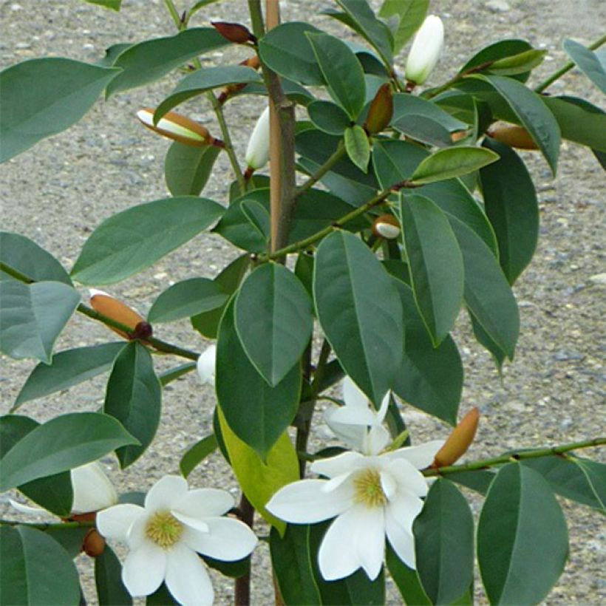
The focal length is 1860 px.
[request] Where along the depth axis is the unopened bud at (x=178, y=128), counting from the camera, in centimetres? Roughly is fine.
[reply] About 83 centimetres.
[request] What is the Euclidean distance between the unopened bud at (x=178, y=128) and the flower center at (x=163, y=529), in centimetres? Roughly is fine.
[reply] About 19 centimetres.
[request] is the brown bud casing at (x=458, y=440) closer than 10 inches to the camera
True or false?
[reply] False.
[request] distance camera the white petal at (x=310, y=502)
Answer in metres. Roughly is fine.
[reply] About 0.71 metres.
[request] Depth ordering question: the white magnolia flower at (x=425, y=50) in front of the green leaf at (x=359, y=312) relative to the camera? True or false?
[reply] False.
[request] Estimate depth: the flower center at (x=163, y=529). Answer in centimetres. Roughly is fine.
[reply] About 73 centimetres.
